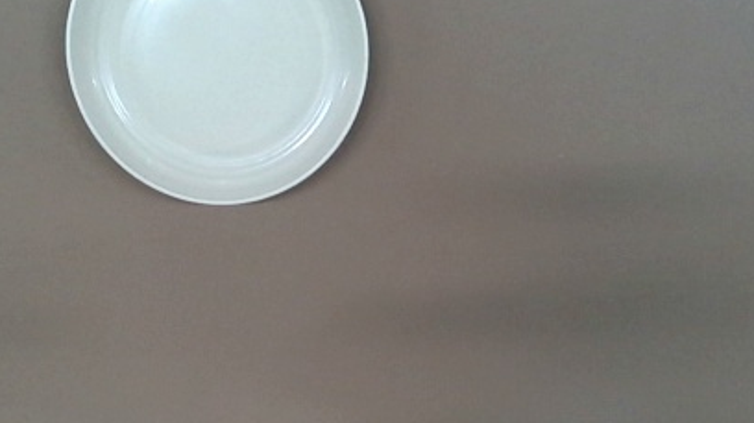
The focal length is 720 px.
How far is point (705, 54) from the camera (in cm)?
49.7
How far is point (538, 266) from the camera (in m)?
0.549
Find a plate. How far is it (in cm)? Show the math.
Pixel: (220, 47)
Endpoints: (67, 48), (366, 48)
Span in the image = 366 - 67 = 299 px
True span: about 19.7 cm
Depth = focal length * true span / span in the image = 720 * 19.7 / 299 = 47.4 cm
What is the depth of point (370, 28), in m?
0.488
